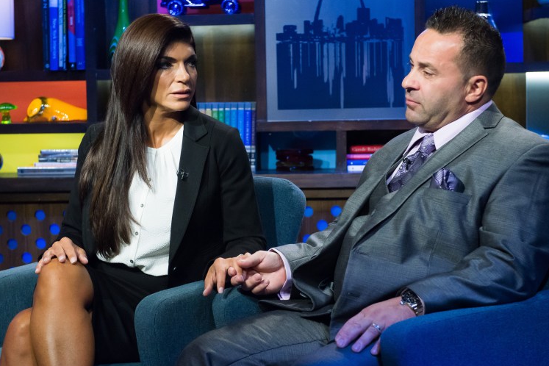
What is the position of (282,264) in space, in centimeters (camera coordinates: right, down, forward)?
(2, 22, 214)

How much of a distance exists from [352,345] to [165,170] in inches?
36.8

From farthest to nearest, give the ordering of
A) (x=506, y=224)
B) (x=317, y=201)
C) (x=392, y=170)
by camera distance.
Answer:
(x=317, y=201) > (x=392, y=170) > (x=506, y=224)

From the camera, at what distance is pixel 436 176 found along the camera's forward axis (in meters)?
1.93

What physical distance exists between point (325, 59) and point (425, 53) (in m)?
1.67

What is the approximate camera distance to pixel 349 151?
382 cm

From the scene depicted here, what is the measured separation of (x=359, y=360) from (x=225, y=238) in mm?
771

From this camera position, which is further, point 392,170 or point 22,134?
point 22,134

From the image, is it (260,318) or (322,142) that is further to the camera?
(322,142)

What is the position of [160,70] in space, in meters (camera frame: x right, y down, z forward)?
(-0.34, -0.34, 2.41)

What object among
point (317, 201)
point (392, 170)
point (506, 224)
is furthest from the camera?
point (317, 201)

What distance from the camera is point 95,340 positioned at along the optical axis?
2.19 meters

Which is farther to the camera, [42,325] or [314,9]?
[314,9]

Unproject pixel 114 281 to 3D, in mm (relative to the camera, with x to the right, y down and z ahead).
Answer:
(-469, 289, 2338)

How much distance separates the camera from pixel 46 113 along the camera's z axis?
3813 millimetres

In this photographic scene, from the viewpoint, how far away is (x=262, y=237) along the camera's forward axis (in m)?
2.39

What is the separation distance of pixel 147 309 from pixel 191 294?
0.14 meters

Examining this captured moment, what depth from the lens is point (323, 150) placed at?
12.8 feet

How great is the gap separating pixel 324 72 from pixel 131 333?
184 cm

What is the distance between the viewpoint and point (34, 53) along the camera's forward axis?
396 centimetres

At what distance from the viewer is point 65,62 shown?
369 centimetres

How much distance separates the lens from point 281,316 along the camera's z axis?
79.8 inches

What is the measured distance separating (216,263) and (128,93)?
64 centimetres
